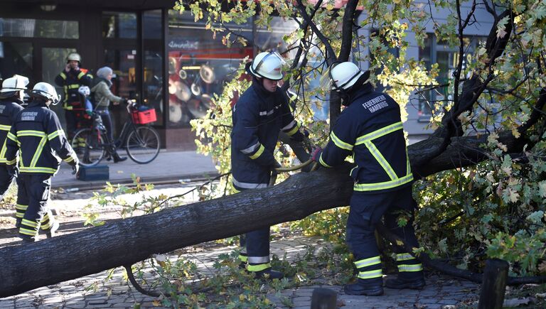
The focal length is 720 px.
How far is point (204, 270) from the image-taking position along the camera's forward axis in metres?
6.49

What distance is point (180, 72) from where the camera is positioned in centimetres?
1608

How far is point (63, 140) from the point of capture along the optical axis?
7.44 meters

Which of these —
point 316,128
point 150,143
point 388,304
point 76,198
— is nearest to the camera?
point 388,304

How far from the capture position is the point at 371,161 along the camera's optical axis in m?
5.30

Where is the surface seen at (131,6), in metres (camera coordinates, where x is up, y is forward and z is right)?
(3.15, 15.29, -3.02)

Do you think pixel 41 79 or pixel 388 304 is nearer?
pixel 388 304

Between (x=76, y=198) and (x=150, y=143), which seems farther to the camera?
(x=150, y=143)

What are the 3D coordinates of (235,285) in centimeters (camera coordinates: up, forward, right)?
(-107, 587, -31)

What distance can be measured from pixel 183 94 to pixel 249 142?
10.6 meters

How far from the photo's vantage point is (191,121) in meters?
7.58

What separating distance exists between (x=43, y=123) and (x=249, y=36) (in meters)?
9.80

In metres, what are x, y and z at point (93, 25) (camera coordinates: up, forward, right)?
(2.73, 15.23, -3.81)

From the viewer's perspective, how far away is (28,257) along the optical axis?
474 centimetres

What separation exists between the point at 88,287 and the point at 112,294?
11.7 inches

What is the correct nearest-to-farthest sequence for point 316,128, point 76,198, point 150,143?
1. point 316,128
2. point 76,198
3. point 150,143

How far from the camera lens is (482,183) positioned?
5578 mm

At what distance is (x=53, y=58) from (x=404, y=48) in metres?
10.1

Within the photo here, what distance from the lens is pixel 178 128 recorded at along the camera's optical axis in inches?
627

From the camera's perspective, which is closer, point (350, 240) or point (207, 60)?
point (350, 240)

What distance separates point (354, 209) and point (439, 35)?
1950 mm

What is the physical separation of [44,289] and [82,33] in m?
10.1

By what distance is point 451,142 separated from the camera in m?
5.73
